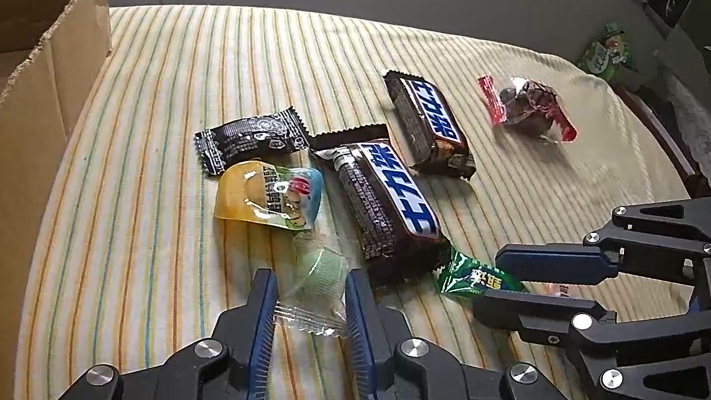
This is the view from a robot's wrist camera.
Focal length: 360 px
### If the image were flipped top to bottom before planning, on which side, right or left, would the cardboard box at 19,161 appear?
Left

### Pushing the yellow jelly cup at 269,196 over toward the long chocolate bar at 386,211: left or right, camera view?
Right

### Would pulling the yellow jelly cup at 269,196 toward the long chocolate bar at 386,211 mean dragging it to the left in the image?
No

